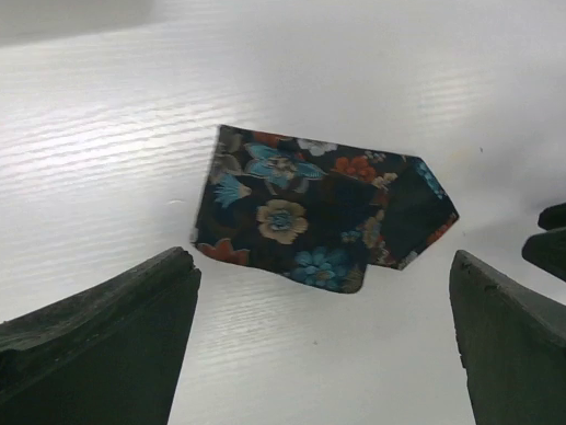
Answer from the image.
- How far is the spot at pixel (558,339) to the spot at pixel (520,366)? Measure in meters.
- about 0.013 meters
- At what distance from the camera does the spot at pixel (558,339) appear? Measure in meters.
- about 0.073 meters
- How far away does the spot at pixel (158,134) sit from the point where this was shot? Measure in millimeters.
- about 294 millimeters
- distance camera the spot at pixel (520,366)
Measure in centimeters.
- about 8.4 centimeters
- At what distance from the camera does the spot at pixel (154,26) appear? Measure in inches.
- about 11.4 inches
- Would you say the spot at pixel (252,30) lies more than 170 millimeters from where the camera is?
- yes
